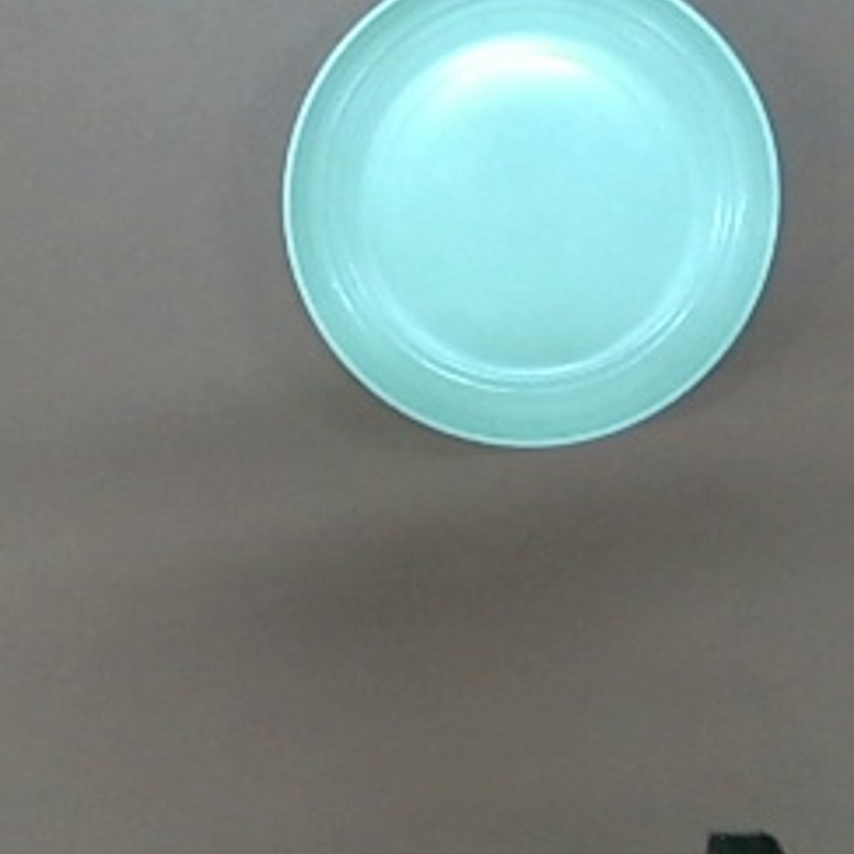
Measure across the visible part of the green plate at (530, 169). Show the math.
Real size ≈ 19.6 cm
Edge pixels: (285, 199), (778, 199)
Apparent size = 778 − 285 = 493 px
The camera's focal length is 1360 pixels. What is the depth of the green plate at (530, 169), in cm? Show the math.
Depth = focal length × real size / apparent size = 1360 × 19.6 / 493 = 54.1 cm
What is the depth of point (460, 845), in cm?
62.1
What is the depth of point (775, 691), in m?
0.600
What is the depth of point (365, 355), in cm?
56.2
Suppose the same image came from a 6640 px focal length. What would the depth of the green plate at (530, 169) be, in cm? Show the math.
Depth = focal length × real size / apparent size = 6640 × 19.6 / 493 = 264.0 cm
